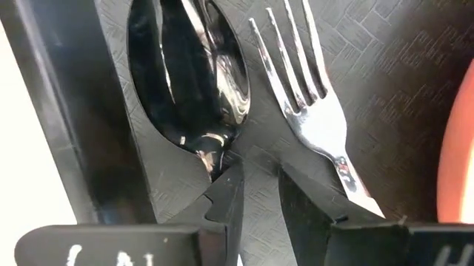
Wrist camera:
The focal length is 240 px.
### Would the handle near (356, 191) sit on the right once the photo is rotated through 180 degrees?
no

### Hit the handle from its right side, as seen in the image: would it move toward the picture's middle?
yes

